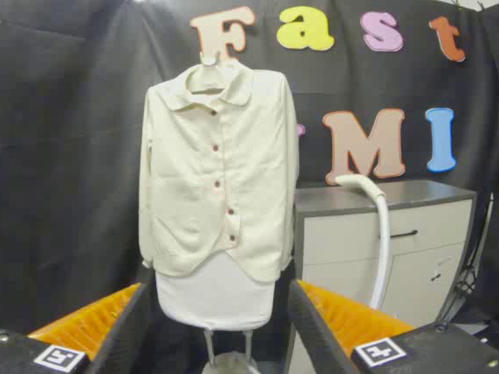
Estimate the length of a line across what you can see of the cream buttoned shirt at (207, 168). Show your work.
Actual size: about 43.9 cm
Edges: (141, 165), (297, 174)
Apparent size = sqrt((297 - 141)^2 + (174 - 165)^2) = 156 px
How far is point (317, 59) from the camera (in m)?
1.027
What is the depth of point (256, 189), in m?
0.704
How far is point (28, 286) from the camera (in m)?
0.601
